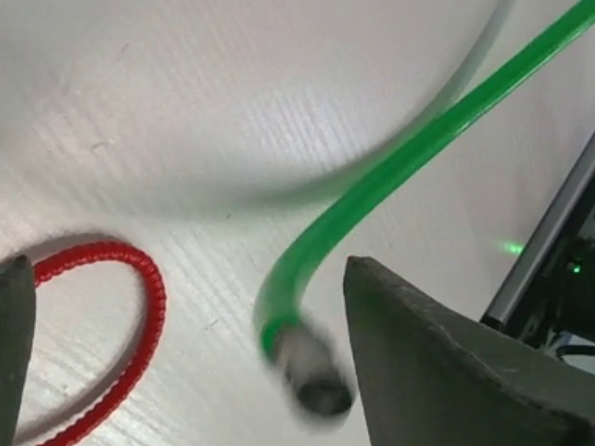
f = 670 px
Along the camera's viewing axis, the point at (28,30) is 0.144 metres out.
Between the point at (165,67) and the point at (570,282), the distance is 0.382 metres.
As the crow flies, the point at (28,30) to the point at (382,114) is 0.160 metres.
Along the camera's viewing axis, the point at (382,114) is 0.273 metres out.
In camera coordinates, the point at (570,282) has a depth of 0.482 metres.
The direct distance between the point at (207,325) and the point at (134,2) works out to 0.113 metres.
